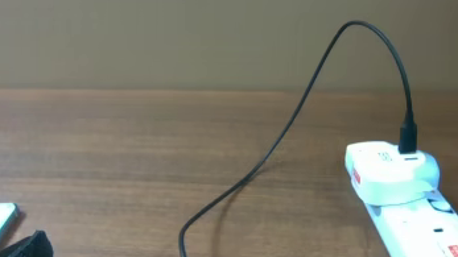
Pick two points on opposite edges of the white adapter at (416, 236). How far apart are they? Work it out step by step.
True size ≈ 6.5 cm
Edges: (388, 251), (457, 215)
Size in pixels = √((457 − 388)² + (251 − 215)²) = 78 px
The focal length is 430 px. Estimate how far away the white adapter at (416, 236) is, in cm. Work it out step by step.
Distance = focal length × true size / size in pixels = 430 × 6.5 / 78 = 35.8 cm
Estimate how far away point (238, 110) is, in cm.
59.2
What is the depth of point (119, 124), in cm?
55.8
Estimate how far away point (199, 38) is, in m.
0.630
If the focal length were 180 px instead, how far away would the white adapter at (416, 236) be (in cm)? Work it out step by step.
Distance = focal length × true size / size in pixels = 180 × 6.5 / 78 = 15.0 cm
